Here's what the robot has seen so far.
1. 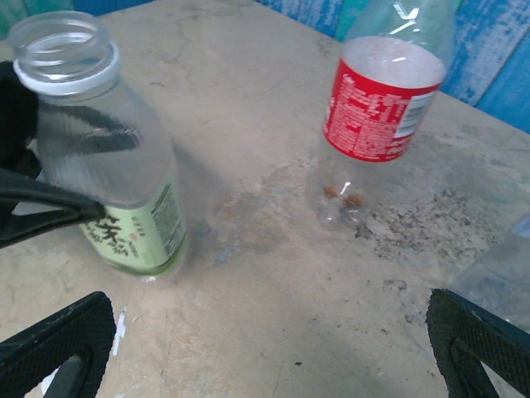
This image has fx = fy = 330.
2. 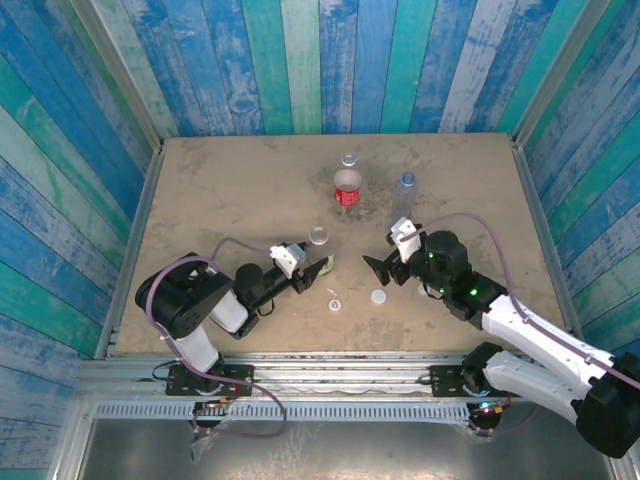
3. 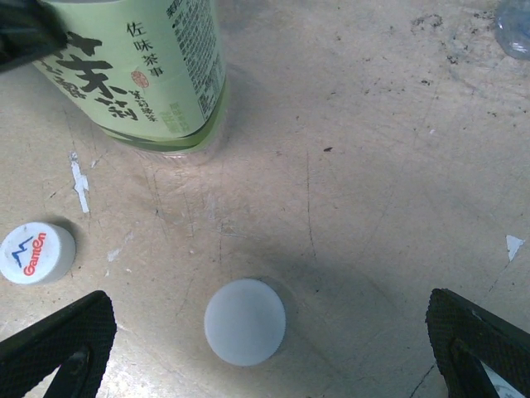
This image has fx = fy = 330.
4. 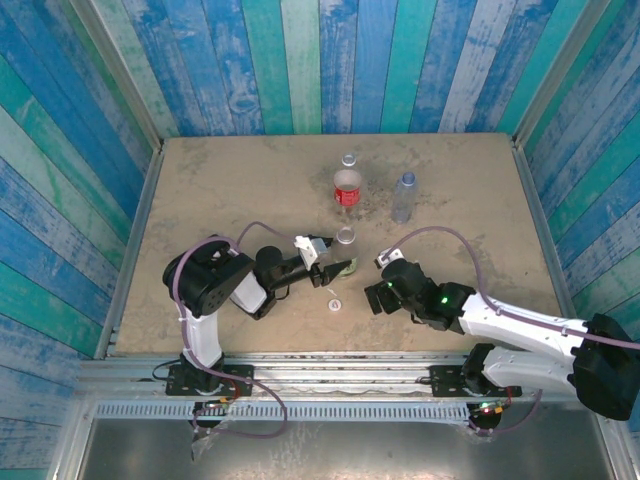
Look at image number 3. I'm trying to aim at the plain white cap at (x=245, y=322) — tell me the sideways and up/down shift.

1.2 cm to the left; 5.3 cm down

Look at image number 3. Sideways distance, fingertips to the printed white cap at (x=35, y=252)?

11.8 cm to the left

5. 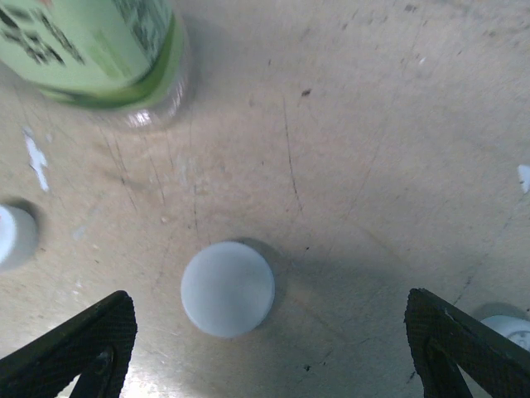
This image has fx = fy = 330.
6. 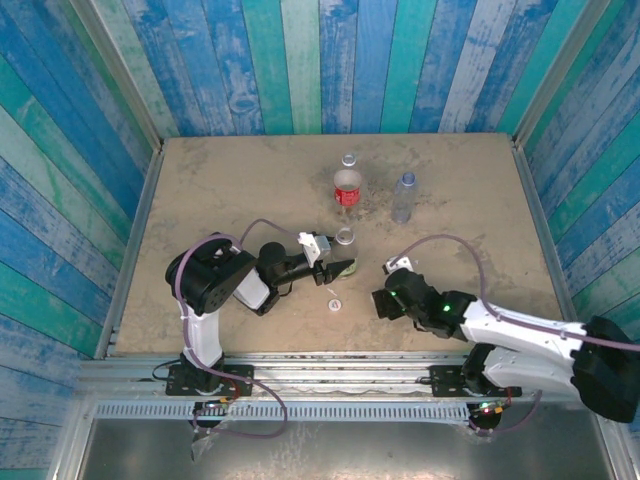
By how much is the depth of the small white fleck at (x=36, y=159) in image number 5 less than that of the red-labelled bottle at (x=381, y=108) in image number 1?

4.4 cm

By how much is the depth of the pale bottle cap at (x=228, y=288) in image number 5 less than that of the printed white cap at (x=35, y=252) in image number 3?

2.2 cm

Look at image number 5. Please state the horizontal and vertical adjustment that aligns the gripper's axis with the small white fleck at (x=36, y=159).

12.1 cm to the left; 1.3 cm up

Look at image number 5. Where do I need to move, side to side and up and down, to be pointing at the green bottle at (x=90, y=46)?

5.8 cm to the left; 6.8 cm up

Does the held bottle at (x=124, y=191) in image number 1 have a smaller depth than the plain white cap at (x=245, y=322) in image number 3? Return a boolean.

false

